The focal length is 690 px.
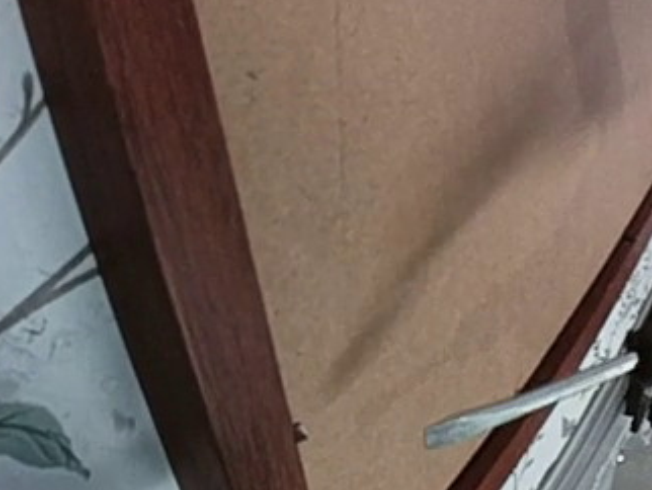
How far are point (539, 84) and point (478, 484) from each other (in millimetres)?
112

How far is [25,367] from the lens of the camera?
0.084 meters

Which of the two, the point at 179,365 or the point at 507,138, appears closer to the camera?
the point at 179,365

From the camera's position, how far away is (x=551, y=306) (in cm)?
21.9

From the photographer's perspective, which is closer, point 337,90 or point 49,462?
point 49,462

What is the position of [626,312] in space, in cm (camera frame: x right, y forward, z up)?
(16.5, 35.5, -3.7)

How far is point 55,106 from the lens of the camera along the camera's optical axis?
80 mm

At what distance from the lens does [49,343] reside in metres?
0.087

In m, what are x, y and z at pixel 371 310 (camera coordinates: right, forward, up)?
(0.009, 0.132, -0.013)

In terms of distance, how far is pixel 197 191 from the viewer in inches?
3.37

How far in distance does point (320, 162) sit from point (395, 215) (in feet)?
0.087

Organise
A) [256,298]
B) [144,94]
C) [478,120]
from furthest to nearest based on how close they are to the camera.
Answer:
[478,120], [256,298], [144,94]

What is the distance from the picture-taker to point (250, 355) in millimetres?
98

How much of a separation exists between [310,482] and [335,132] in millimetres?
65

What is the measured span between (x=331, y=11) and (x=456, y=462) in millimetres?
124

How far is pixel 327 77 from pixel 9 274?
0.194 feet

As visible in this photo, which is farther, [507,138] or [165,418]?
[507,138]

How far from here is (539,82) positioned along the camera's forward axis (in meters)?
0.183

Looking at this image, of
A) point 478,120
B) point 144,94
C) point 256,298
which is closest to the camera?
point 144,94

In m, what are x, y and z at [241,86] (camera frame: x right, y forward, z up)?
(-0.012, 0.096, 0.023)

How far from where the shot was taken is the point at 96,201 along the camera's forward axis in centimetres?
8.4

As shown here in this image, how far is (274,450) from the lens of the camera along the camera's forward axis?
106 mm

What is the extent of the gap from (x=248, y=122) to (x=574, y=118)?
147mm
